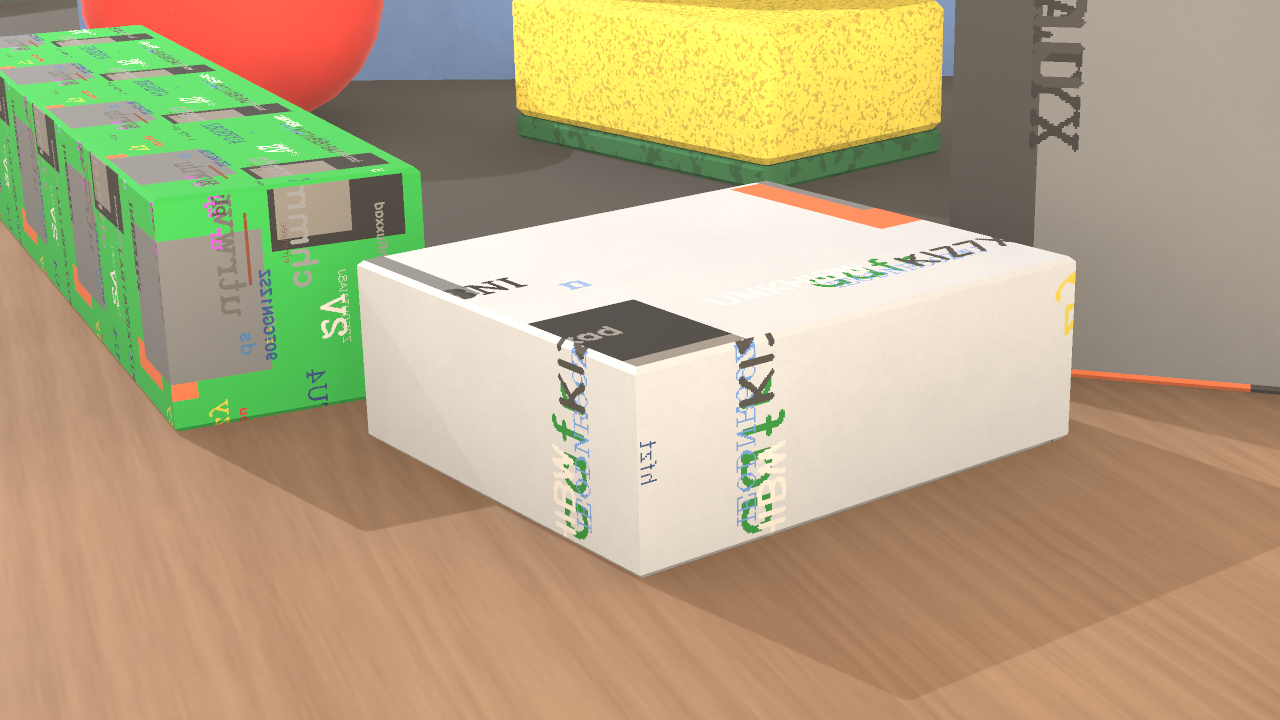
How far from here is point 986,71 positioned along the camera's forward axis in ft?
1.037

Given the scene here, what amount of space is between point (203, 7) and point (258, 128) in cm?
16.6

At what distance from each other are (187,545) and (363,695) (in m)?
0.054

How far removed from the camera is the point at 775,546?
265 millimetres

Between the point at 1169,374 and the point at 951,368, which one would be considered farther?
the point at 1169,374

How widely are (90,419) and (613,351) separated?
110 millimetres

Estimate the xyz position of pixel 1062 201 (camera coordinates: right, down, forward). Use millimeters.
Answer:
(68, -26, 318)

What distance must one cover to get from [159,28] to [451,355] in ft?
0.856

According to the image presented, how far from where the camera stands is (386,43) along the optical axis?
61.6 cm

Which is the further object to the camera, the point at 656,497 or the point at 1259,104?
the point at 1259,104

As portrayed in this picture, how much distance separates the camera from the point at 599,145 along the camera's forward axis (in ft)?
1.647

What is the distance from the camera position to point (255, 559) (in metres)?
0.265

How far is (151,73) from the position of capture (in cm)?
41.4

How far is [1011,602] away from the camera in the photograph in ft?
0.808

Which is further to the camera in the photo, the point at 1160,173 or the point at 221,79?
the point at 221,79

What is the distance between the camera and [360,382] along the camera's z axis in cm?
32.5

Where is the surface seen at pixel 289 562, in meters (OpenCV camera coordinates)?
(-0.047, 0.027, 0.263)
